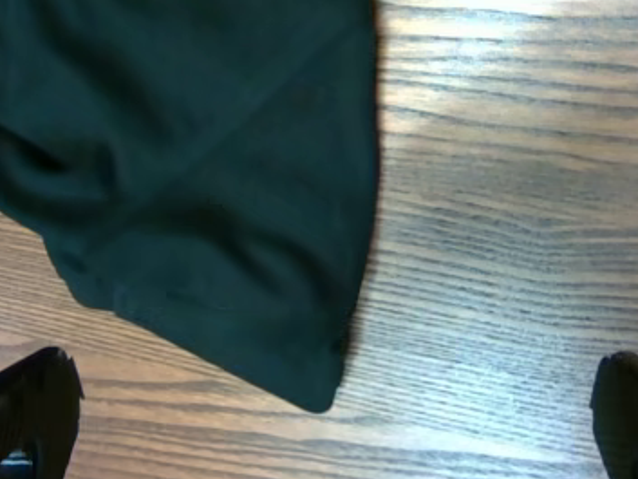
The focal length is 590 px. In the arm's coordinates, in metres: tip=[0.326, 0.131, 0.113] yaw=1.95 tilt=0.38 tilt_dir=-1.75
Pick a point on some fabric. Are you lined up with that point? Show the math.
Fabric: at (69, 28)
Where the gripper would land: (449, 192)
Error right in the picture ~ -0.152 m
Error up in the picture ~ 0.056 m
Picture right, in the arm's axes = (cos(yaw), sin(yaw)) = (cos(1.95), sin(1.95)) = (-0.370, 0.929)
Picture up, in the arm's axes = (-sin(yaw), cos(yaw)) = (-0.929, -0.370)
Move = error right * picture right + error up * picture up = -0.152 * (-0.370, 0.929) + 0.056 * (-0.929, -0.370) = (0.004, -0.162) m
New position = tip + move = (0.326, 0.131) + (0.004, -0.162) = (0.330, -0.031) m
Length of the move = sqrt(0.004**2 + (-0.162)**2) = 0.162 m
Lined up (within 0.02 m)? 0.162 >= 0.02, so no
